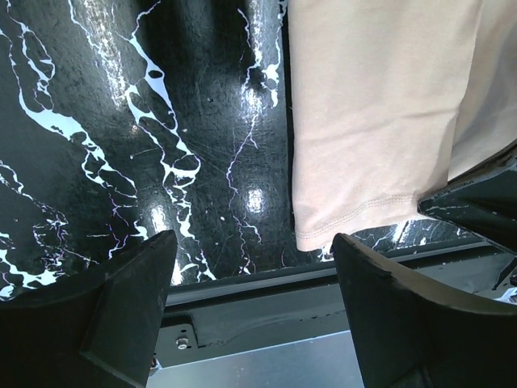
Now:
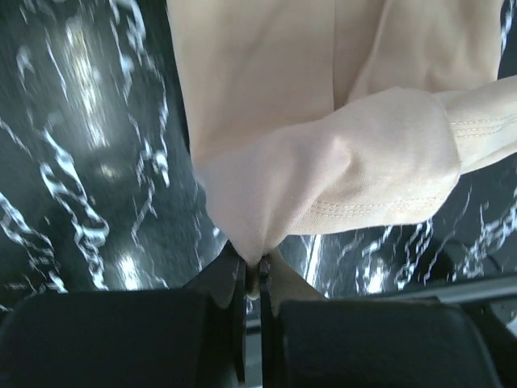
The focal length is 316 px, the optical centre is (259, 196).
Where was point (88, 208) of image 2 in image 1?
[178, 140]
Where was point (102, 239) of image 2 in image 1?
[191, 180]
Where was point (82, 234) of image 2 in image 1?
[170, 173]
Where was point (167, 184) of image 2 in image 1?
[275, 104]
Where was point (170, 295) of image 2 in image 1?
on the gripper
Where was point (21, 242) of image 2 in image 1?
[102, 184]
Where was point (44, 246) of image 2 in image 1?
[128, 189]
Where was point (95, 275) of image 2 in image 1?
[182, 222]
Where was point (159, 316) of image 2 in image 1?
on the gripper
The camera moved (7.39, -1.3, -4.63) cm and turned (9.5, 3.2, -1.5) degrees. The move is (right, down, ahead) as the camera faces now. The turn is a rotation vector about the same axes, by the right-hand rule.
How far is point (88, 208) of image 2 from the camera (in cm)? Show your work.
Match in image 1: (178, 140)
Lens distortion: small
With the camera's turn undone = (178, 140) rotated by (-9.5, -3.2, 1.5) degrees = (161, 190)
Disparity in x = 161 - 88 = 73 px
Pixels from centre = 161 - 259 = -98 px
Depth = (focal length * move right - pixels from centre * move ahead) / disparity = (316 * 7.39 - (-98) * (-4.63)) / 73 = (2335.24 - 453.74) / 73 = 1881.5 / 73 = 25.8 cm
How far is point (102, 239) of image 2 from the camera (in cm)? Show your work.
Match in image 1: (191, 180)
Lens distortion: small
With the camera's turn undone = (191, 180) rotated by (-9.5, -3.2, 1.5) degrees = (172, 231)
Disparity in x = 172 - 102 = 70 px
Pixels from centre = 172 - 259 = -87 px
Depth = (focal length * move right - pixels from centre * move ahead) / disparity = (316 * 7.39 - (-87) * (-4.63)) / 70 = (2335.24 - 402.81) / 70 = 1932.43 / 70 = 27.6 cm
